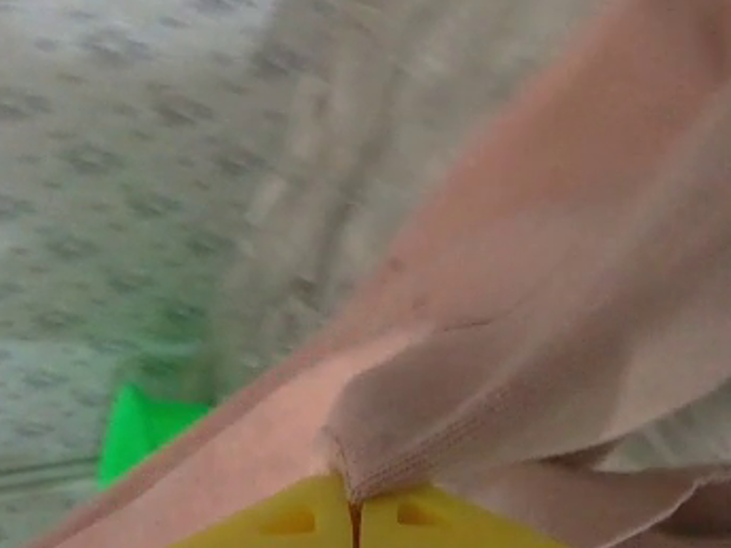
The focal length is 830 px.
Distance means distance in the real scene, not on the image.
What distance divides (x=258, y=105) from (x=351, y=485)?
0.627 metres

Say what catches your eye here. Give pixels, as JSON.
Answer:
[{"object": "t-shirt", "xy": [687, 268]}]

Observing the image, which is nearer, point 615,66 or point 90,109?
point 615,66

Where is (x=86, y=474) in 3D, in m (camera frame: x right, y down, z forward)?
(-0.361, 0.258, 1.084)

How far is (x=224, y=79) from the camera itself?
651mm

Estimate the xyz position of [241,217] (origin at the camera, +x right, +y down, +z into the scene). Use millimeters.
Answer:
(-121, -55, 803)

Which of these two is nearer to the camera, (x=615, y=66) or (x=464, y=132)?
(x=615, y=66)

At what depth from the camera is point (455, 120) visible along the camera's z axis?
0.507 metres

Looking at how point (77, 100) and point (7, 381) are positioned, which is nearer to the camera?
point (77, 100)

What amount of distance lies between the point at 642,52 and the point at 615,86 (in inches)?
0.70

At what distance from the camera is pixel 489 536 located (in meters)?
0.078

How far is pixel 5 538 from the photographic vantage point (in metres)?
1.006

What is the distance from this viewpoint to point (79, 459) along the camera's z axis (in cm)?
108.6

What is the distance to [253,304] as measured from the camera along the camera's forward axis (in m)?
0.804

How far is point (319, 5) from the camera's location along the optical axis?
0.620 m

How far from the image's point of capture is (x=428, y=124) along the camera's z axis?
535mm

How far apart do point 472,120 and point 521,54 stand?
0.181ft

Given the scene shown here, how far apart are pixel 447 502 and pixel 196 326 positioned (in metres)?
0.871
